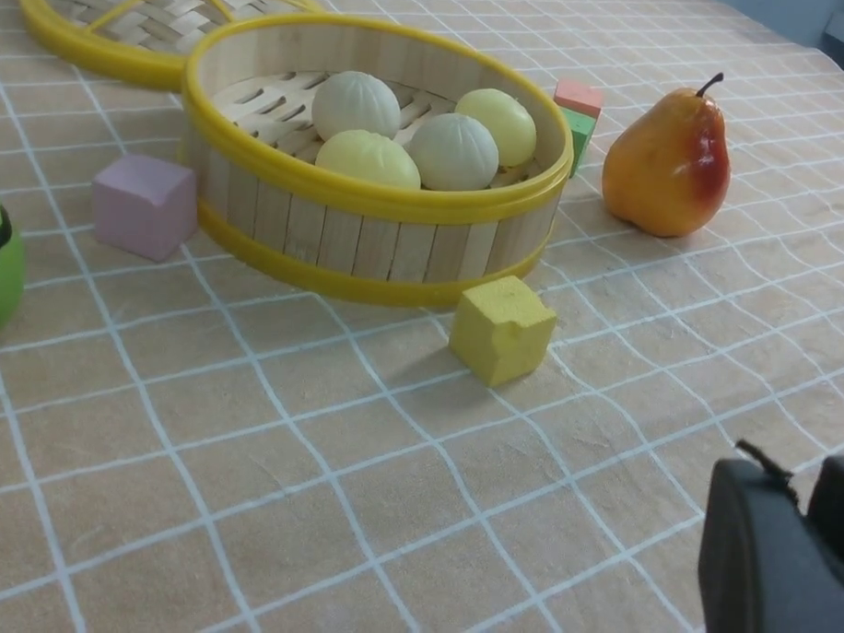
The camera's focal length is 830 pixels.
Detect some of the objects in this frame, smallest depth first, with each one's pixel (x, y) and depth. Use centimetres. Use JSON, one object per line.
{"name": "yellow block", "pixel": [501, 330], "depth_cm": 38.6}
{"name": "purple block", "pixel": [143, 205], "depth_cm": 39.1}
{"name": "round bamboo basket", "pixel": [251, 143], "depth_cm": 39.6}
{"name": "orange pear", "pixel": [668, 173], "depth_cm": 51.8}
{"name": "green block", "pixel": [582, 126], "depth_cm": 58.8}
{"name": "red block", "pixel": [580, 98], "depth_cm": 61.3}

